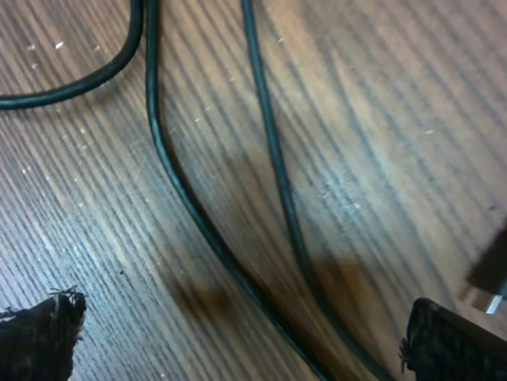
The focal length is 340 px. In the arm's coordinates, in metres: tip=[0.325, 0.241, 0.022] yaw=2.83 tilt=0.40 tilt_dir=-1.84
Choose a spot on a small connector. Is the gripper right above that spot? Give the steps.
Small connector: at (498, 273)
Where the gripper would land: (249, 282)
Offset right in the image ~ 0.090 m
Offset up in the image ~ 0.005 m
Image right, in the arm's axes = (cos(yaw), sin(yaw)) = (cos(2.83), sin(2.83)) = (-0.952, 0.307)
Image up, in the arm's axes = (-sin(yaw), cos(yaw)) = (-0.307, -0.952)
Move = offset right * image right + offset up * image up = 0.090 * (-0.952, 0.307) + 0.005 * (-0.307, -0.952) = (-0.087, 0.023) m
Goal = tip + move = (0.325, 0.241) + (-0.087, 0.023) = (0.238, 0.264) m
Length of the move = sqrt((-0.087)**2 + 0.023**2) = 0.090 m
Lined up (within 0.02 m)? 0.090 >= 0.02, so no
